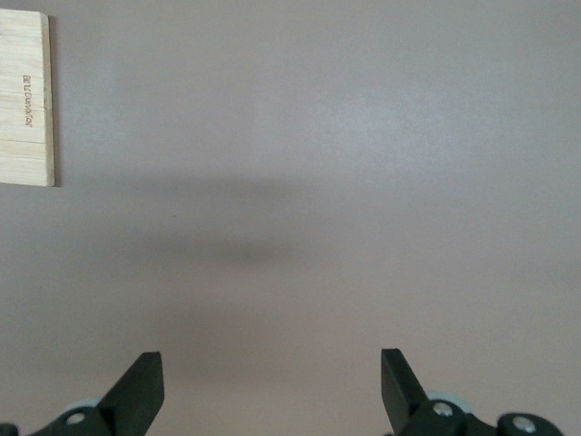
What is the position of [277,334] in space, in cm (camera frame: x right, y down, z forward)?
(-2.0, 18.2, 57.7)

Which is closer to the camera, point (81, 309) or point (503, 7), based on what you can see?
point (503, 7)

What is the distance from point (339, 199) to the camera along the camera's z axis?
53.3 cm

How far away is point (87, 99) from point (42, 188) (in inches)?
6.07

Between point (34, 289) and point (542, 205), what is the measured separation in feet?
2.565

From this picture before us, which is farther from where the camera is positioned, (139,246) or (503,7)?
(139,246)

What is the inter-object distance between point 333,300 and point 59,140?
470 mm

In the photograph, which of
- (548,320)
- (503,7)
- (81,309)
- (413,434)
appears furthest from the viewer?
(81,309)

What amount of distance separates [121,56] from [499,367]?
0.722 meters

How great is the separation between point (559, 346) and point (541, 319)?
0.053 metres

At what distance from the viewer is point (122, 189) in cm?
55.7

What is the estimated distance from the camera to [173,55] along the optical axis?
0.517 metres

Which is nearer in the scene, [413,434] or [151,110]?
[413,434]

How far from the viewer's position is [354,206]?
0.533 metres

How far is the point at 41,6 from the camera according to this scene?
51.9 centimetres

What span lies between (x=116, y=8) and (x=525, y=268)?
686 millimetres

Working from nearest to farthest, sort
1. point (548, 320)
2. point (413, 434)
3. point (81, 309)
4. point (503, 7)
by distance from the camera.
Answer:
point (413, 434), point (503, 7), point (548, 320), point (81, 309)

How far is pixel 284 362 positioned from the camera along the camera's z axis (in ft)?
1.916

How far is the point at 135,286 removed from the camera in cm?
58.3

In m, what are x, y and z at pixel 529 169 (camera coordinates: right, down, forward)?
(0.332, -0.068, 0.504)

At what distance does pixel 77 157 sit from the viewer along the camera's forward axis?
55.4 cm

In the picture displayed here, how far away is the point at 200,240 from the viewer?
1.840 feet

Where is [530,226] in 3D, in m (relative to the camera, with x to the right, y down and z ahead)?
(0.342, 0.012, 0.517)
